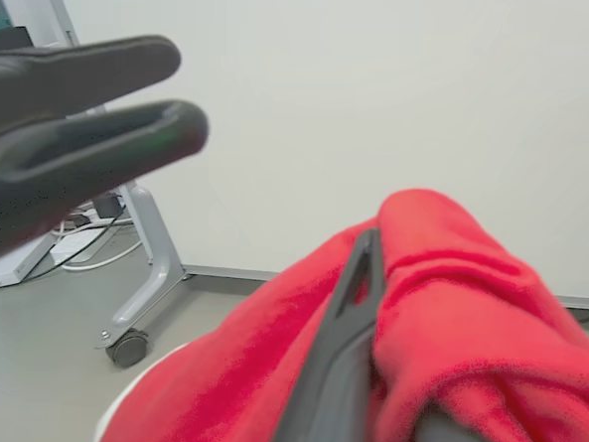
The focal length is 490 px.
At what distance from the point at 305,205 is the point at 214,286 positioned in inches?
14.26

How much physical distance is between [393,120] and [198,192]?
15.06 inches

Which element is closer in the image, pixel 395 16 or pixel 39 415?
pixel 395 16

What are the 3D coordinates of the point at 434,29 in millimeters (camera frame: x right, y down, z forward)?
(162, -226, 552)

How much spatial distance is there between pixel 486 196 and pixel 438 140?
102 millimetres

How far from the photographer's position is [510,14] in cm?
50.5

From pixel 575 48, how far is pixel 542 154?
5.25 inches

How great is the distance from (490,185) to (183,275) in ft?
2.063

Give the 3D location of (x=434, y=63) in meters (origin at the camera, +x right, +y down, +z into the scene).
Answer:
(0.168, -0.193, 0.573)

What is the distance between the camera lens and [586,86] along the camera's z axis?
503mm

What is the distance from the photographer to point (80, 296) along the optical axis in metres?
1.142

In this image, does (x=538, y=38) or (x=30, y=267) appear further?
(x=30, y=267)

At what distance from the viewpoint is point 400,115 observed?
0.628 meters

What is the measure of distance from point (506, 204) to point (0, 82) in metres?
0.617

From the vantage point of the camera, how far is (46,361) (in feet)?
3.195

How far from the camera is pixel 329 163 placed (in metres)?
0.721

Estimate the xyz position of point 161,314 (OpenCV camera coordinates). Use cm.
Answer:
(-25.0, 18.0, 100.8)

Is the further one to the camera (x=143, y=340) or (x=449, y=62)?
(x=143, y=340)

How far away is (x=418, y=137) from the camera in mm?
634

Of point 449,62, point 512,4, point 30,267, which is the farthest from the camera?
point 30,267

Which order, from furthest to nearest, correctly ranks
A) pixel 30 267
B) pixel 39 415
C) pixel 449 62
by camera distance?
pixel 30 267 > pixel 39 415 > pixel 449 62

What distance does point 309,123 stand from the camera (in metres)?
0.700

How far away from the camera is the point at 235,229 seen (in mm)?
883
